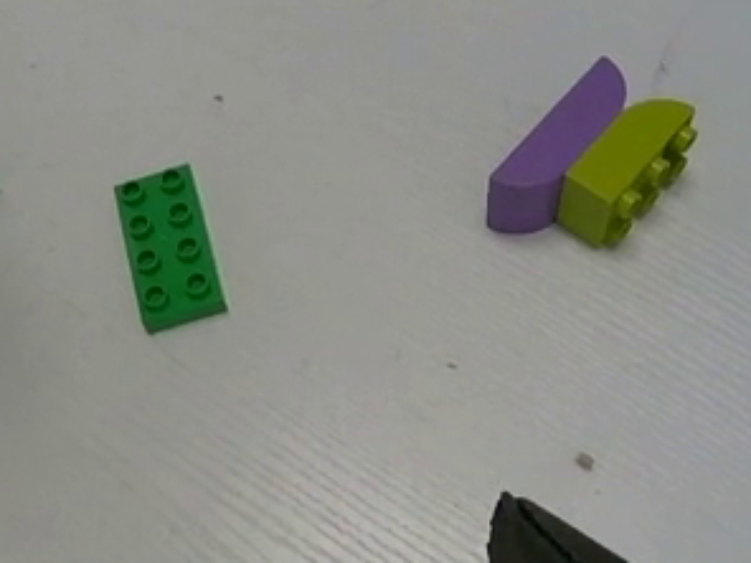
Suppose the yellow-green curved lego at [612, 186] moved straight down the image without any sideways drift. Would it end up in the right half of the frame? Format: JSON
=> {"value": "yes"}
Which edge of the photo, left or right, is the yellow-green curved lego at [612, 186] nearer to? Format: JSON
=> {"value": "right"}
